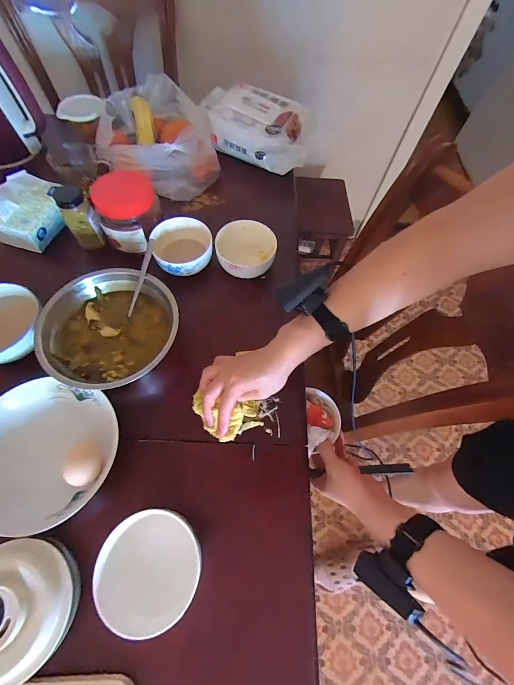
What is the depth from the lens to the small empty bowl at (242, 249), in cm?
53.1
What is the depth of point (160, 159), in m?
0.57
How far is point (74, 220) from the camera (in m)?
0.49
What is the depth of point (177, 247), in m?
0.50
